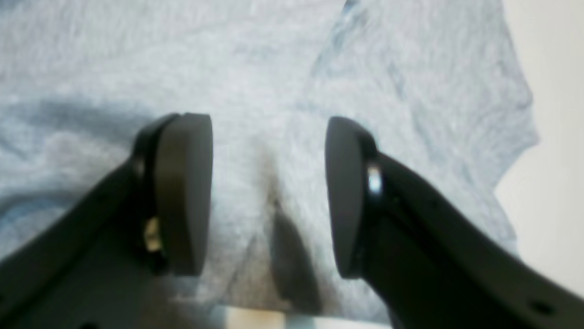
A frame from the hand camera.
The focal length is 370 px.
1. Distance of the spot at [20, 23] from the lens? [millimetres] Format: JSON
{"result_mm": 187}
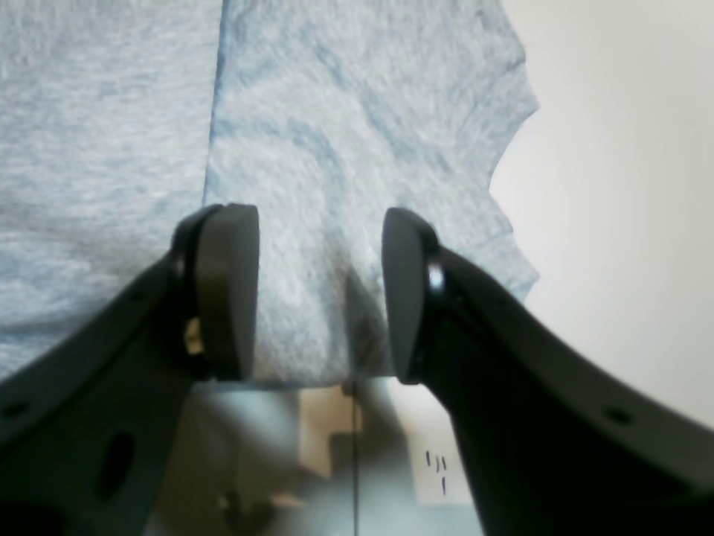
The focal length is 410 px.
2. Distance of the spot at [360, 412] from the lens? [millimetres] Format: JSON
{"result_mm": 163}
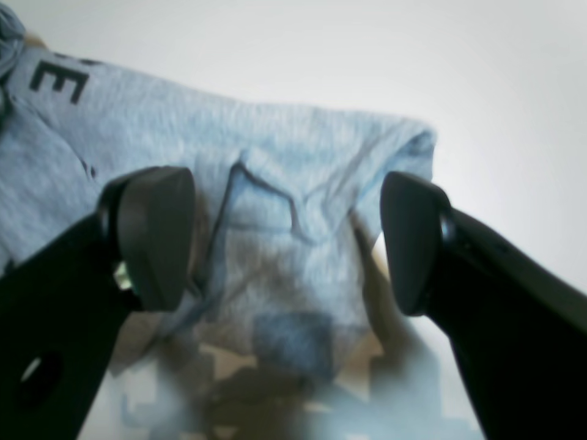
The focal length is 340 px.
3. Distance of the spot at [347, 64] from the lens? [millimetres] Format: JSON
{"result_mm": 192}
